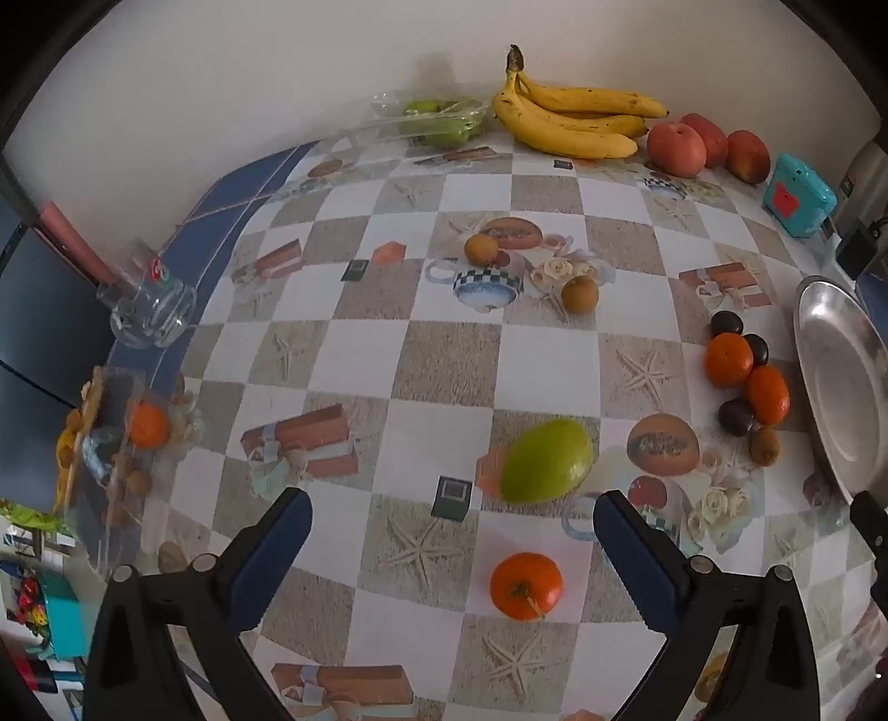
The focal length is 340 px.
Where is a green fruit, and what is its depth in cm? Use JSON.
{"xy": [550, 459], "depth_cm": 15.8}
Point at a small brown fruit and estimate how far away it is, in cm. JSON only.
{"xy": [581, 291], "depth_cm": 20.8}
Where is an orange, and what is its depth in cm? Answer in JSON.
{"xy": [728, 354], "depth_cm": 16.7}
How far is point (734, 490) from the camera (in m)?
0.158
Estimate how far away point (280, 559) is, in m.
0.075
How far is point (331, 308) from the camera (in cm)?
26.3
